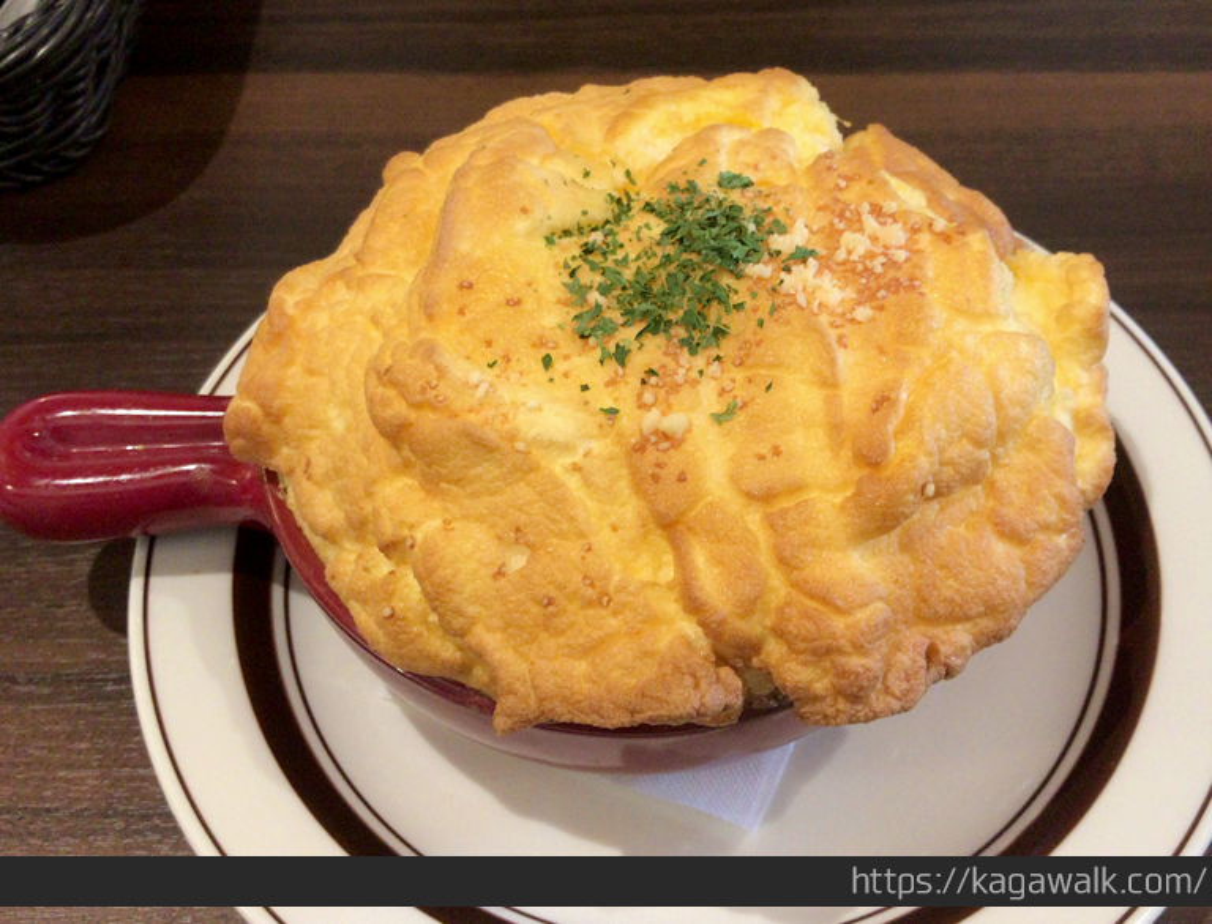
1. Given the white paper napkin located at (721, 786) and the golden brown crust located at (674, 500), return the one farther from the camera.
the white paper napkin
2. From this photo, how wide is the golden brown crust located at (674, 500)? Write numbers in words.
one hundred seventy-two millimetres
3. need width of the chopped parsley garnish located at (665, 267)
Write numbers in words.
thirty-nine millimetres
